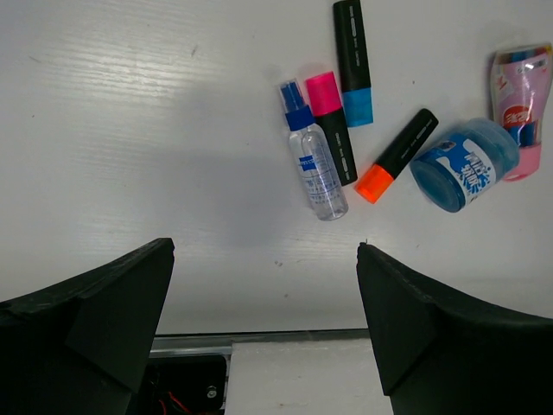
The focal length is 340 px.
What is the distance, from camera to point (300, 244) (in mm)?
352

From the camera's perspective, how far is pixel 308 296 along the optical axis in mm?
375

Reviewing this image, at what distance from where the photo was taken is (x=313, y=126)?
0.962ft

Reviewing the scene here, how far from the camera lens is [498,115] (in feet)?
1.11

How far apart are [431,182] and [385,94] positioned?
96 millimetres

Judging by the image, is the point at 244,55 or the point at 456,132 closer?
the point at 244,55

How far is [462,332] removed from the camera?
0.209ft

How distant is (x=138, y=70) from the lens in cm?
26.8

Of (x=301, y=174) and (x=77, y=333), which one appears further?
(x=301, y=174)

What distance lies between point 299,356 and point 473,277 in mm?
240

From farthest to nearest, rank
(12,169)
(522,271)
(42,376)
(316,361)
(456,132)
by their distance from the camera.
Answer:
1. (522,271)
2. (316,361)
3. (456,132)
4. (12,169)
5. (42,376)

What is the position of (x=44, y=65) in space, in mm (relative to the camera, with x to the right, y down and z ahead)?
(-174, -109, 252)

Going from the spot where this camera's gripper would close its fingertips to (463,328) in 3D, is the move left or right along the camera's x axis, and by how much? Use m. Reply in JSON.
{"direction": "right", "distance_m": 0.041}

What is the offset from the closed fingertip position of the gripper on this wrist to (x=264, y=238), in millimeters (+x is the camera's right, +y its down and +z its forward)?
(-6, 11, 191)

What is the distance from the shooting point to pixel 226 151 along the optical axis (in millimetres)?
305

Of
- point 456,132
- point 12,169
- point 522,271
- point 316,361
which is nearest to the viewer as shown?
point 12,169

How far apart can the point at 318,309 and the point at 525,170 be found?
10.29 inches

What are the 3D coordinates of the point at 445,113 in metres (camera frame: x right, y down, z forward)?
(0.173, -0.099, 0.344)

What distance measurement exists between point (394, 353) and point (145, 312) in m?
0.08

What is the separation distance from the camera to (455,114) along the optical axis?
34.7 centimetres

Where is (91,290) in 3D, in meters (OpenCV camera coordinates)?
(-0.048, 0.021, 0.088)

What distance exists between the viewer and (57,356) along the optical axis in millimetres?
73

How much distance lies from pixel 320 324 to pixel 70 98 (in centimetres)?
33.1

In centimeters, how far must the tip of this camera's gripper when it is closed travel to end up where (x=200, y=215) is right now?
18.1

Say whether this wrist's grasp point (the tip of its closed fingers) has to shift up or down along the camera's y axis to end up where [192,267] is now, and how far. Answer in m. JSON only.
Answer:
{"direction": "down", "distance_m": 0.039}

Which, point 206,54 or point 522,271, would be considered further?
point 522,271

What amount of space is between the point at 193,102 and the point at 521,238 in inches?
16.60
